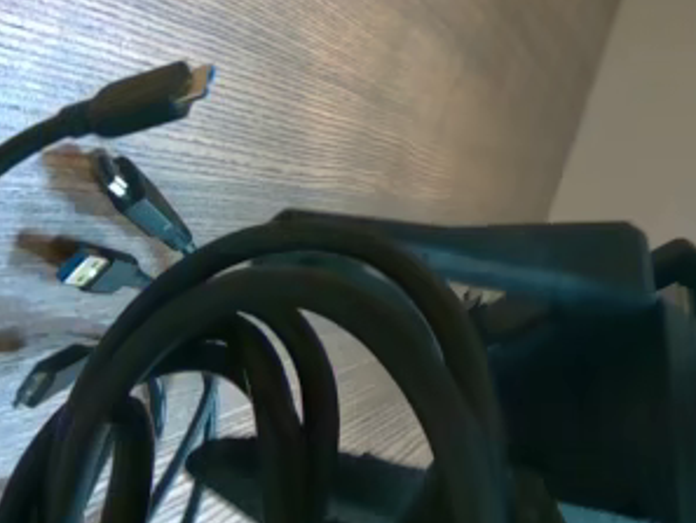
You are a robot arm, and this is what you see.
Q: Which has more distance from the camera: the point at [690, 376] or the point at [139, 90]?
A: the point at [139, 90]
Q: How far is it from the point at [521, 320] over to the small metal-tipped plug at [158, 90]? Use inches.
A: 3.7 inches
Q: Kindly provide the distance between the point at [139, 90] and the point at [685, 388]. Use inches.
A: 5.2 inches
